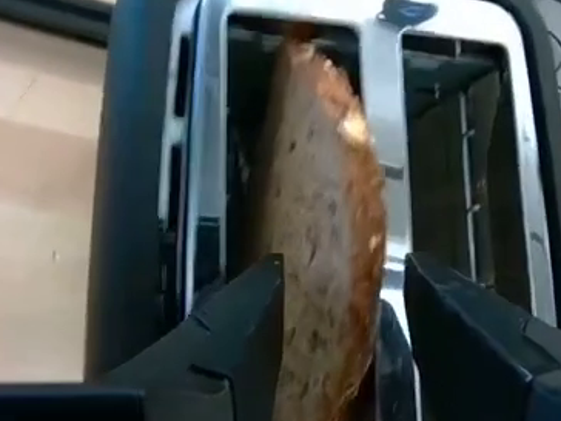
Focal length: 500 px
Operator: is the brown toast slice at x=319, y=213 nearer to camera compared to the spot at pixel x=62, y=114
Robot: Yes
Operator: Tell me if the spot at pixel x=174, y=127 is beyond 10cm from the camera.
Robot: Yes
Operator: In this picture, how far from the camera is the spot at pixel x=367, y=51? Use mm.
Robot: 139mm
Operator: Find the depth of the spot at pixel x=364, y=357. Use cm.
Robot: 11cm
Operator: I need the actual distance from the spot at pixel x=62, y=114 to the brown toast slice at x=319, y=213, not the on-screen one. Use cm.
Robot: 23cm
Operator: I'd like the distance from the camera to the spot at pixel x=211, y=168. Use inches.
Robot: 5in
